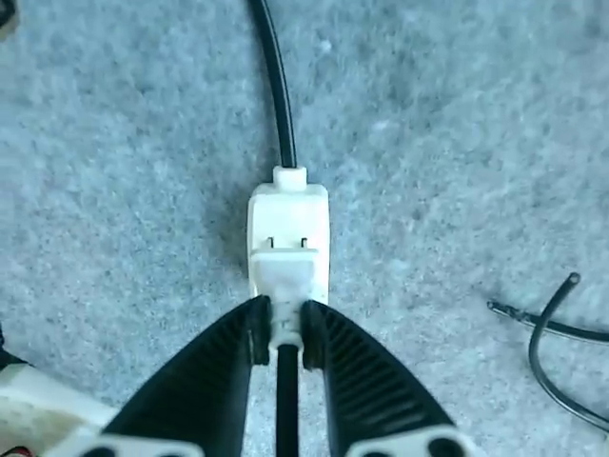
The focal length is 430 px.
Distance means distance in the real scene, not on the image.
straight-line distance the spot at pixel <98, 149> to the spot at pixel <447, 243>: 137 mm
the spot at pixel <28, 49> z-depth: 143 mm
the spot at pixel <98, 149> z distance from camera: 157 mm
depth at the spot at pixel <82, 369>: 197 mm
